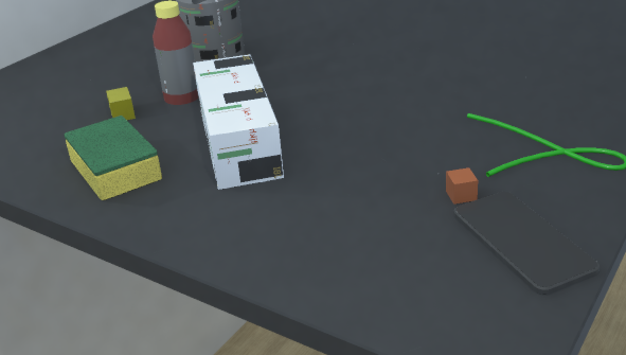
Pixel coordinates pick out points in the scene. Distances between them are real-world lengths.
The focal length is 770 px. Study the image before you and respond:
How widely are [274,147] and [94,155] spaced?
0.203 m

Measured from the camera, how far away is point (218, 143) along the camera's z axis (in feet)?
2.744

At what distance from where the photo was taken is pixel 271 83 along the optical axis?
1093 millimetres

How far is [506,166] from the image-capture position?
2.819 feet

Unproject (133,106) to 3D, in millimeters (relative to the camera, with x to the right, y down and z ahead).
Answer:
(-244, -97, 1058)

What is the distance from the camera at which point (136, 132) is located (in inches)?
35.88

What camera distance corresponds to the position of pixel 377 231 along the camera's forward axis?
30.75 inches

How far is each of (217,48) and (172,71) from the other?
10.3 cm

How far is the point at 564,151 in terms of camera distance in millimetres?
877

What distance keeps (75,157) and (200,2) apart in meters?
0.297

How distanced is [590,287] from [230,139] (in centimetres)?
39.6

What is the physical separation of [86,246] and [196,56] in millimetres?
387

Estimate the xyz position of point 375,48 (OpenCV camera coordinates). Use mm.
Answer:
(96, -199, 1175)

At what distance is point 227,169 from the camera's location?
0.855 m

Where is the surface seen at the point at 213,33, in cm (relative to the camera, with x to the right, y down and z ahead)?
(-14.1, -20.4, 109.2)

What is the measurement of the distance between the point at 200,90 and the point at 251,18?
16.83 inches

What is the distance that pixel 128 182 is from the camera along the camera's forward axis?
870mm

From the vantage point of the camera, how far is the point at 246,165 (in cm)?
85.8
